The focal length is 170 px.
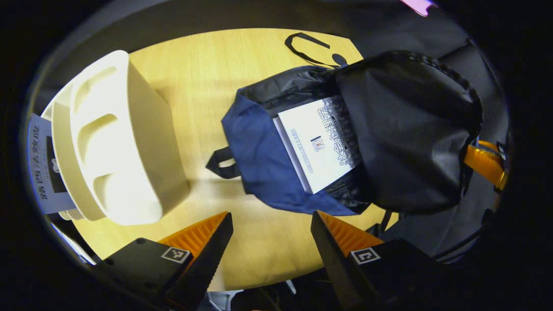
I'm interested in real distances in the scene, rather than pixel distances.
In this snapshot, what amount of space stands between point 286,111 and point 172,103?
0.807 feet

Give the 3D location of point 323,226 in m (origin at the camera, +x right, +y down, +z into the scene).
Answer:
(0.037, 0.064, 0.115)

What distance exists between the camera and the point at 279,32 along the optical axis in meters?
0.355

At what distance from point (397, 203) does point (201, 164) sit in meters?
0.374

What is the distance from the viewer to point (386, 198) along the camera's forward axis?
0.238 meters

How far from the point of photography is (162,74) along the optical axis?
0.277 meters

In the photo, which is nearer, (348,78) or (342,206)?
(348,78)

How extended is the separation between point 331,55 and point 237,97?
1.152 feet

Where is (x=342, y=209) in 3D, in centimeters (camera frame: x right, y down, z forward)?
(13.9, 13.2, 31.0)

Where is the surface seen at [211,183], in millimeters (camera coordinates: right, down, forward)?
(-125, 62, 295)

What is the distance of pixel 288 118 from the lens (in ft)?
0.921

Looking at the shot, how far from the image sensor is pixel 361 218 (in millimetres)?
382

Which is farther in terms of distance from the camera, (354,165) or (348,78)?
(354,165)

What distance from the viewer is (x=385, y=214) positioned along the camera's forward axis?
40.6cm

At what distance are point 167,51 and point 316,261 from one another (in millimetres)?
770

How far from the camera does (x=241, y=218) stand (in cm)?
30.1

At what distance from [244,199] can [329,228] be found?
8.88 inches

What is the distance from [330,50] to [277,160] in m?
0.434

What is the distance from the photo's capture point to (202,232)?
10.1cm

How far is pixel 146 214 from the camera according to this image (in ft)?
0.459

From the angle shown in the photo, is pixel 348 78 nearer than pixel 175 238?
No

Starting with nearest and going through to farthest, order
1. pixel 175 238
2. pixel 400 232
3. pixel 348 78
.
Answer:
pixel 175 238 → pixel 348 78 → pixel 400 232

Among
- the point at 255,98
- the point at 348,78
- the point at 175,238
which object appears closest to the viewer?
the point at 175,238
